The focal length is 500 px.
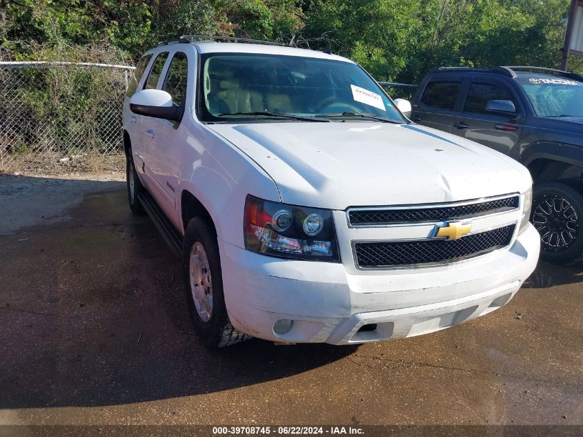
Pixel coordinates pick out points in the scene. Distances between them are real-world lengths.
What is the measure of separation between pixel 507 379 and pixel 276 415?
57.7 inches

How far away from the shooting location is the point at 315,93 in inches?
155

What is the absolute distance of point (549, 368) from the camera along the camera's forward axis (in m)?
3.21

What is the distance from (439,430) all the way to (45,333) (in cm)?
256

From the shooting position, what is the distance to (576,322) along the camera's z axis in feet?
12.6

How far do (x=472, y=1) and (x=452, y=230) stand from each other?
16613 millimetres

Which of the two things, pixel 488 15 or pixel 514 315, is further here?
pixel 488 15

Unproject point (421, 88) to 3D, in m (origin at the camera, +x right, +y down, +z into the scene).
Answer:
(1.87, -1.87, 7.18)

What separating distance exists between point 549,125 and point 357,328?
12.7 ft

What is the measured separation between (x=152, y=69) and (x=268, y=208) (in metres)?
3.32

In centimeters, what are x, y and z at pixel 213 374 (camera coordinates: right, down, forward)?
(-46, 92, 296)

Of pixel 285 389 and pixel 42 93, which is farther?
pixel 42 93

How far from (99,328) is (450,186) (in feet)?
8.11

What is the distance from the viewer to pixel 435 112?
6781mm

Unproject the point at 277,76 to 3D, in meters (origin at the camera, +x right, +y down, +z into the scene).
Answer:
(-0.11, -1.10, 3.88)

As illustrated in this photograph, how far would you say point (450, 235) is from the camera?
2.58m

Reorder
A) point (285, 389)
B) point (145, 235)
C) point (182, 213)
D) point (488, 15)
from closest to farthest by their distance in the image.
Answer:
point (285, 389) < point (182, 213) < point (145, 235) < point (488, 15)

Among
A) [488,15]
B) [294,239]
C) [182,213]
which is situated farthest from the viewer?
[488,15]

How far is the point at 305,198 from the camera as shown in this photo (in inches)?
94.4

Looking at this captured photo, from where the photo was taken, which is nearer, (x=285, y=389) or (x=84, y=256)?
(x=285, y=389)

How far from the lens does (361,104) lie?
4086mm

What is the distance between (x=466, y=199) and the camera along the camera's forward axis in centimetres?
262

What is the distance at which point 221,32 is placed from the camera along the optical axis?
12844 millimetres
